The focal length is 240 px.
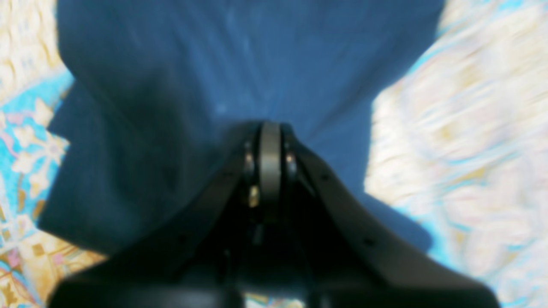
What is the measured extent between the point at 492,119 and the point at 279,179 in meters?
0.208

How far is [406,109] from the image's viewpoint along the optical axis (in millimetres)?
185

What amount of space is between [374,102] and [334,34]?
6.0 centimetres

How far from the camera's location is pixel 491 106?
193 mm

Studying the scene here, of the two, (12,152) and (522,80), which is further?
(522,80)

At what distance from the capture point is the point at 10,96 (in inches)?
6.22

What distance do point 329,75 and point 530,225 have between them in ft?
0.692

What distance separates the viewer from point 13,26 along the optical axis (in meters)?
0.161

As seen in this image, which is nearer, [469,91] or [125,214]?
[125,214]

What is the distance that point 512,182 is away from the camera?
192 mm

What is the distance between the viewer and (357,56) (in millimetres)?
177

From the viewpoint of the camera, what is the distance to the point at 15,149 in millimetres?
155

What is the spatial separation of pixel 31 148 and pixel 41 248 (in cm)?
6.7

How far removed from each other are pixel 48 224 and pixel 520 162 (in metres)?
0.362

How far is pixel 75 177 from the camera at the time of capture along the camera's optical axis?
0.147m

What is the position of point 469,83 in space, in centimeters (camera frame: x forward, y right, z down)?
(19.2, 16.1, -5.9)

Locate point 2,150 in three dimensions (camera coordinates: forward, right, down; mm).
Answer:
(154, -183, -3)

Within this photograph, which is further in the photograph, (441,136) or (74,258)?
(441,136)

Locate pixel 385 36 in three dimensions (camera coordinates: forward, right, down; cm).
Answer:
(18.1, 8.6, -9.1)

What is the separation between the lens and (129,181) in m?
0.150

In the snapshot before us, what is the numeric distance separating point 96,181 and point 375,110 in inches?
7.88
